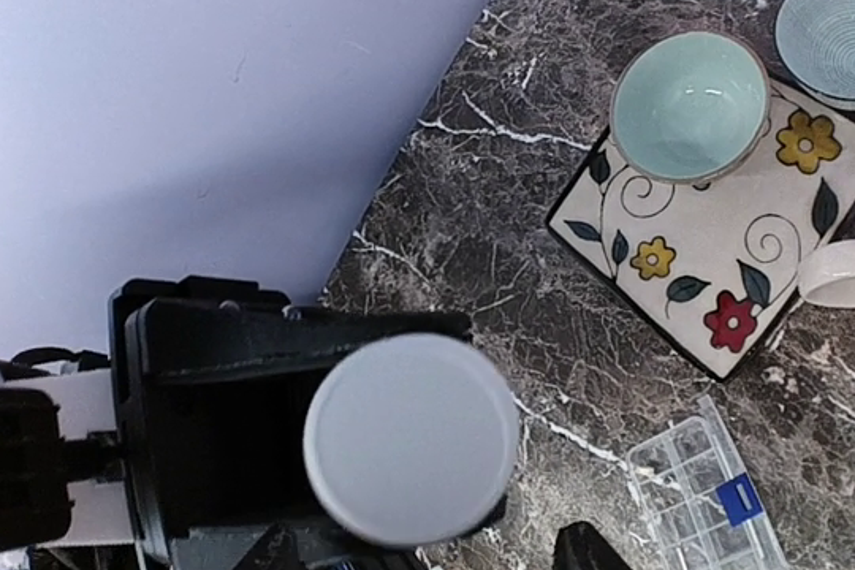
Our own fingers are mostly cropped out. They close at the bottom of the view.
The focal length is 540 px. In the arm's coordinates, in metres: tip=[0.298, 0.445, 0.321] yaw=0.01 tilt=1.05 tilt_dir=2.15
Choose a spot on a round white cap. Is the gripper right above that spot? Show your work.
Round white cap: pixel (412, 440)
Going straight down, the gripper lands at: (720, 484)
Offset right in the picture ≈ 0.022 m (measured in the arm's xy plane; from this camera angle, the point appears left of the landing spot)
Offset up in the picture ≈ 0.019 m
Picture right, in the arm's axes = (cos(yaw), sin(yaw)) = (cos(0.01), sin(0.01)) = (1.000, 0.010)
Picture up, in the arm's axes = (-sin(yaw), cos(yaw)) = (-0.010, 1.000)
Move = offset right · picture right + offset up · picture up = 0.022 · (1.000, 0.010) + 0.019 · (-0.010, 1.000) = (0.022, 0.019) m
Goal = tip + move = (0.298, 0.445) + (0.022, 0.019) = (0.320, 0.464) m
Distance to move = √(0.022² + 0.019²) = 0.029 m
Lined up (within 0.02 m)? 0.029 ≥ 0.02, so no
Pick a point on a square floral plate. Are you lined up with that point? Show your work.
Square floral plate: pixel (713, 266)
Going straight down, the gripper lands at: (720, 484)
Offset right in the picture ≈ -0.002 m
Offset up in the picture ≈ 0.147 m
Picture right, in the arm's axes = (cos(yaw), sin(yaw)) = (cos(0.01), sin(0.01)) = (1.000, 0.010)
Picture up, in the arm's axes = (-sin(yaw), cos(yaw)) = (-0.010, 1.000)
Move = offset right · picture right + offset up · picture up = -0.002 · (1.000, 0.010) + 0.147 · (-0.010, 1.000) = (-0.003, 0.147) m
Goal = tip + move = (0.298, 0.445) + (-0.003, 0.147) = (0.295, 0.592) m
Distance to move = √((-0.003)² + 0.147²) = 0.147 m
Lined up (within 0.02 m)? 0.147 ≥ 0.02, so no
